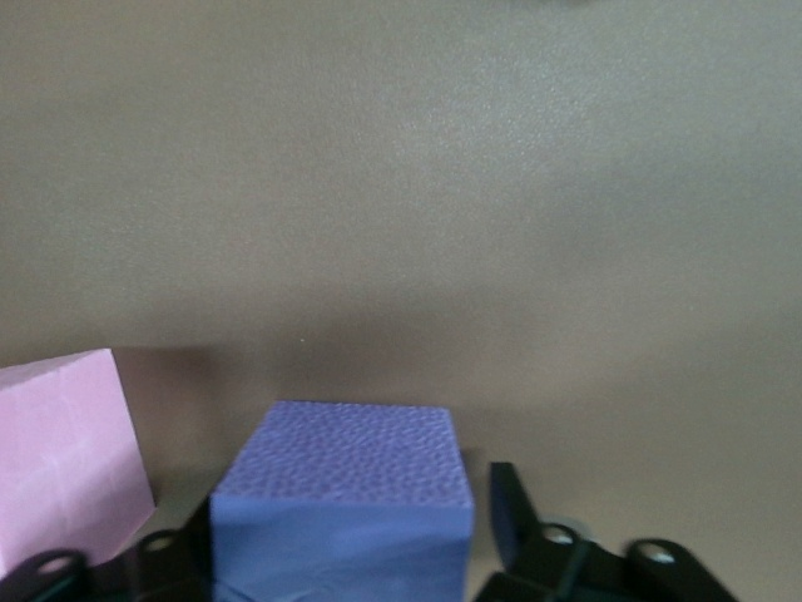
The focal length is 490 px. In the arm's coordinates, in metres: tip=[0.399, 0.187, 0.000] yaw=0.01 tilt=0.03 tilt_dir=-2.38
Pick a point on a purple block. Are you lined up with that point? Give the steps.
Purple block: pixel (342, 496)
Where the gripper would land: (372, 479)
Error right in the picture ≈ -0.003 m
Error up in the picture ≈ 0.023 m, ignoring height (the point only appears below the landing spot because of the viewpoint)
Picture right, in the arm's axes = (cos(yaw), sin(yaw)) = (cos(0.01), sin(0.01)) = (1.000, 0.010)
Picture up, in the arm's axes = (-sin(yaw), cos(yaw)) = (-0.010, 1.000)
Move = error right × picture right + error up × picture up = -0.003 × (1.000, 0.010) + 0.023 × (-0.010, 1.000) = (-0.003, 0.023) m
New position = tip + move = (0.399, 0.187) + (-0.003, 0.023) = (0.396, 0.210) m
Length of the move = √((-0.003)² + 0.023²) = 0.023 m
Lined up (within 0.02 m)? 0.023 ≥ 0.02, so no
